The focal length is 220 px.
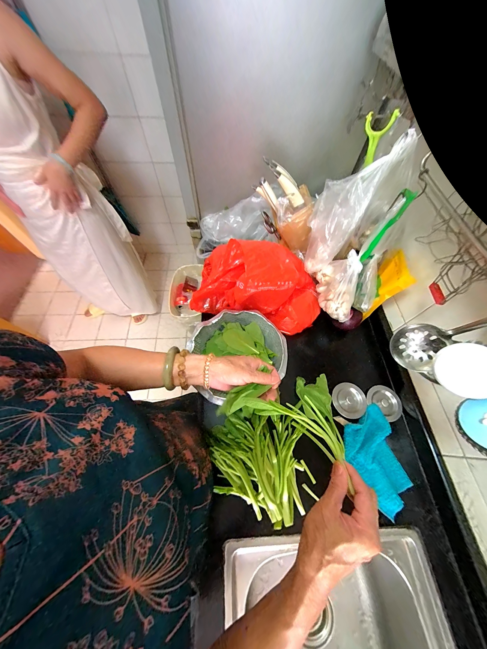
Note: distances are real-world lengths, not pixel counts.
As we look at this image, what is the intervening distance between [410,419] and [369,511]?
455mm

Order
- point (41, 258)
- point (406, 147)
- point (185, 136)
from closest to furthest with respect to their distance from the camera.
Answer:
point (406, 147) < point (185, 136) < point (41, 258)

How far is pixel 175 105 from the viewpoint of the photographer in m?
0.511

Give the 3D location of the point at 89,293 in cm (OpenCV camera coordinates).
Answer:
(-101.3, -20.4, 141.9)

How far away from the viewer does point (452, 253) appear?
0.401m

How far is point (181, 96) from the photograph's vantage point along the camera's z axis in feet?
1.656

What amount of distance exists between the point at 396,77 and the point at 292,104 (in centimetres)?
28.2

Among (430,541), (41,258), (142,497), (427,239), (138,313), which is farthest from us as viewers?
(41,258)

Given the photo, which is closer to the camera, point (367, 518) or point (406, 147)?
point (367, 518)

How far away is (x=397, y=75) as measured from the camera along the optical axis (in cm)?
42.3

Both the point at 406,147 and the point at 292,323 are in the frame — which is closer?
the point at 406,147

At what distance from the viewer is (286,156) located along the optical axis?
0.695m

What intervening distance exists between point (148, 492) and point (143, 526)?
0.97 inches

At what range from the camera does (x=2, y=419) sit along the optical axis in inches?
6.30

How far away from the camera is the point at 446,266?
0.406m

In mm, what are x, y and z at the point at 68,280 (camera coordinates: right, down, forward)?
(-1060, -270, 1307)

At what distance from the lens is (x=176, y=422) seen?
364mm

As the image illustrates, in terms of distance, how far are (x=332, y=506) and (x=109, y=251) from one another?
51.89 inches

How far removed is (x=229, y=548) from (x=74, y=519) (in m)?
0.431

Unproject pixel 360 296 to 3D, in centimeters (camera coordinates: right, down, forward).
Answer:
(30.6, -7.4, 56.4)

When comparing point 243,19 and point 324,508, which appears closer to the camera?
point 324,508

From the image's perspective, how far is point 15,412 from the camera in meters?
0.167

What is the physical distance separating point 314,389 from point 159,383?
39.1 centimetres
